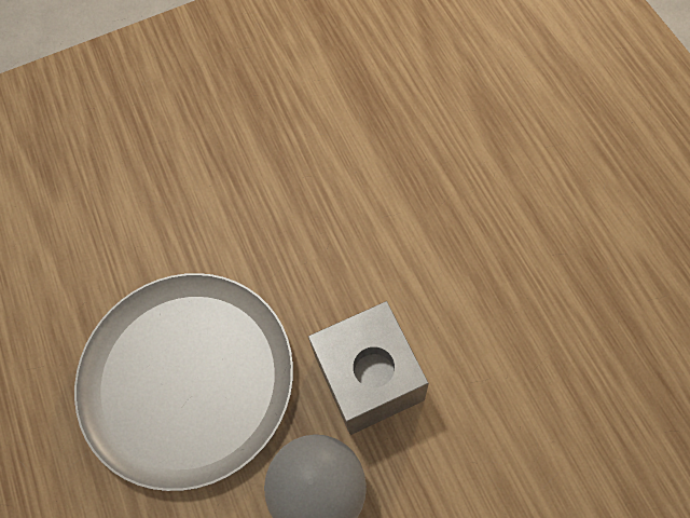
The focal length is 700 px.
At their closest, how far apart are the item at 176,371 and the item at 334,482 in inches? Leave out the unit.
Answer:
0.7
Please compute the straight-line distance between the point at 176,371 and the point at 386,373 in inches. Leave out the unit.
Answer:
6.3
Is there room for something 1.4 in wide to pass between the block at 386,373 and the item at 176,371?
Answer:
No.
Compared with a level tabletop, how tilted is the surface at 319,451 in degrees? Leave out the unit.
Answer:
37
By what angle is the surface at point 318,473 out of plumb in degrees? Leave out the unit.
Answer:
78
